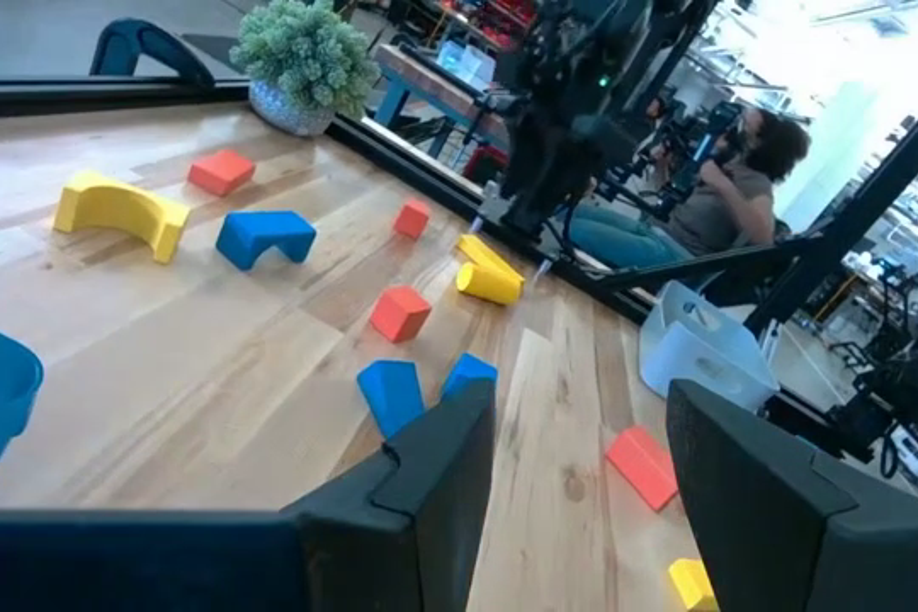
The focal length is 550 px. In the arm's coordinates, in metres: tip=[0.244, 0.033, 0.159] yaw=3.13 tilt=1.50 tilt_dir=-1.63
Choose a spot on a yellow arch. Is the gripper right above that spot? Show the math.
Yellow arch: at (104, 203)
Going straight down, the gripper lands: below the image
Gap right in the image ≈ -0.232 m
Gap up in the image ≈ 0.243 m
Image right, in the arm's axes = (cos(yaw), sin(yaw)) = (cos(3.13), sin(3.13)) = (-1.000, 0.012)
Image up, in the arm's axes = (-sin(yaw), cos(yaw)) = (-0.012, -1.000)
Move = gap right × image right + gap up × image up = -0.232 × (-1.000, 0.012) + 0.243 × (-0.012, -1.000) = (0.229, -0.246) m
New position = tip + move = (0.244, 0.033) + (0.229, -0.246) = (0.473, -0.213) m
Distance to move = √(0.229² + (-0.246)²) = 0.336 m
Lined up (within 0.02 m)? 0.336 ≥ 0.02, so no
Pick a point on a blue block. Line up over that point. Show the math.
Blue block: at (255, 230)
Going straight down, the gripper lands: below the image
Gap right in the image ≈ -0.157 m
Gap up in the image ≈ 0.283 m
Image right, in the arm's axes = (cos(yaw), sin(yaw)) = (cos(3.13), sin(3.13)) = (-1.000, 0.012)
Image up, in the arm's axes = (-sin(yaw), cos(yaw)) = (-0.012, -1.000)
Move = gap right × image right + gap up × image up = -0.157 × (-1.000, 0.012) + 0.283 × (-0.012, -1.000) = (0.154, -0.285) m
New position = tip + move = (0.244, 0.033) + (0.154, -0.285) = (0.398, -0.252) m
Distance to move = √(0.154² + (-0.285)²) = 0.324 m
Lined up to begin with (within 0.02 m)? 0.324 ≥ 0.02, so no
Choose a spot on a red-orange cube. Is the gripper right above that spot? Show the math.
Red-orange cube: at (403, 308)
Going straight down, the gripper lands: below the image
Gap right in the image ≈ -0.041 m
Gap up in the image ≈ 0.287 m
Image right, in the arm's axes = (cos(yaw), sin(yaw)) = (cos(3.13), sin(3.13)) = (-1.000, 0.012)
Image up, in the arm's axes = (-sin(yaw), cos(yaw)) = (-0.012, -1.000)
Move = gap right × image right + gap up × image up = -0.041 × (-1.000, 0.012) + 0.287 × (-0.012, -1.000) = (0.038, -0.287) m
New position = tip + move = (0.244, 0.033) + (0.038, -0.287) = (0.282, -0.254) m
Distance to move = √(0.038² + (-0.287)²) = 0.290 m
Lined up (within 0.02 m)? 0.290 ≥ 0.02, so no
